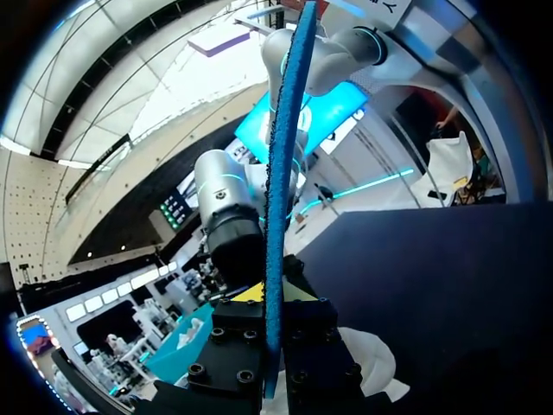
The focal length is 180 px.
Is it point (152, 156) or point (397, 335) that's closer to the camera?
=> point (397, 335)
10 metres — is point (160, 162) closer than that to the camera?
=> yes
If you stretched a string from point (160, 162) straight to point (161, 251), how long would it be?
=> 3.54 metres
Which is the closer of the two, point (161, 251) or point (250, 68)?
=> point (250, 68)
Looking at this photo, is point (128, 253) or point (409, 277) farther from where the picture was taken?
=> point (128, 253)
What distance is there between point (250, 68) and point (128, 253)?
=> 8.23 metres
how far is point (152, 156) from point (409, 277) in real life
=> 7.32 metres
